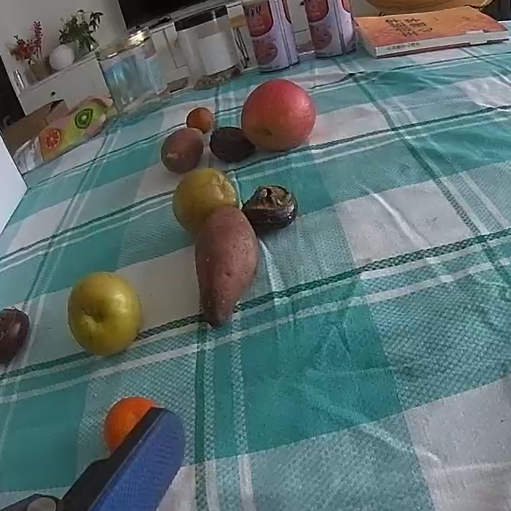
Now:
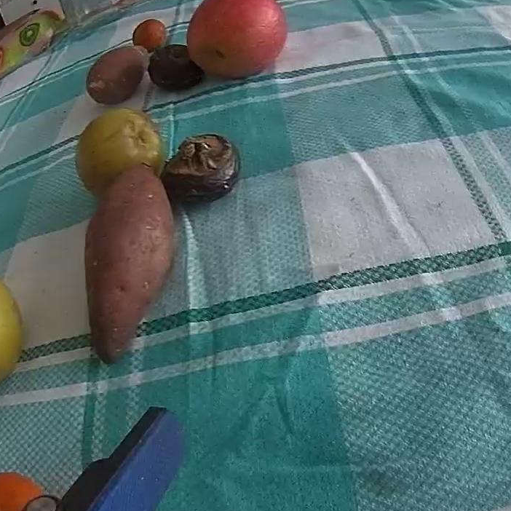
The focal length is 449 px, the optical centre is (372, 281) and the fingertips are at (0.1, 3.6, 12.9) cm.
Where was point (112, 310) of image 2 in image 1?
[221, 288]
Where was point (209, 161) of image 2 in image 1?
[277, 200]
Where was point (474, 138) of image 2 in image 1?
[457, 177]
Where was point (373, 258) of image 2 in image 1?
[393, 252]
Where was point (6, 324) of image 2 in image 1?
[133, 304]
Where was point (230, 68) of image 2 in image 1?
[276, 143]
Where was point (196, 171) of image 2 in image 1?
[269, 207]
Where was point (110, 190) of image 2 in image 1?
[209, 218]
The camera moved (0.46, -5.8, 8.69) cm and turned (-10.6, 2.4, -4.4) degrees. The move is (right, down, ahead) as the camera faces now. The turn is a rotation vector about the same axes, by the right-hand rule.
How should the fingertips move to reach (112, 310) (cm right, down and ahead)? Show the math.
Same point in image 1: (221, 288)
Lens distortion: large, but it has little effect on this depth
With the camera's turn undone = (221, 288) rotated by (10.6, -2.4, 4.4) degrees = (200, 191)
Disparity in y = 191 - 310 = -119 px
Pixels from centre = 191 - 281 = -90 px
Depth = (focal length × move down - pixels from centre × move ahead) / disparity = (449 × (-5.8) - (-90) × 8.69) / (-119) = (-2604.2 - (-782.1)) / (-119) = -1822.1 / (-119) = 15.3 cm
Right of the camera ≈ -10.1 cm
Down from the camera ≈ 1.1 cm
From the fingertips = (right, down, depth) - fingertips = (-10.1, 1.1, 15.3) - (0.1, 3.6, 12.9) = (-10.2, -2.5, 2.4) cm
Between the fingers? no
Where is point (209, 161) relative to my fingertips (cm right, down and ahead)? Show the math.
Same point in image 1: (277, 200)
Lens distortion: too large to triangulate
Depth ≈ 19.1 cm
Right of the camera ≈ -7.4 cm
Down from the camera ≈ -5.5 cm
From the fingertips = (right, down, depth) - fingertips = (-7.4, -5.5, 19.1) - (0.1, 3.6, 12.9) = (-7.5, -9.1, 6.2) cm
Between the fingers? no
